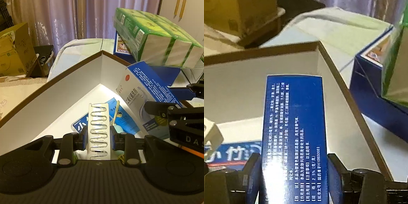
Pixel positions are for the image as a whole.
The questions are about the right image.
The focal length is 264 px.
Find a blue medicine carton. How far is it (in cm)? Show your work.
Pixel: (293, 145)
Opposite edges: (261, 153), (326, 152)
Size in the image = √((326 − 261)² + (153 − 152)²) = 65 px
Real size ≈ 3.4 cm
Depth = focal length × real size ÷ size in the image = 264 × 3.4 ÷ 65 = 13.8 cm
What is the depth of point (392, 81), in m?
0.251
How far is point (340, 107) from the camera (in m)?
0.265
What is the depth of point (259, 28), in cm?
118.3
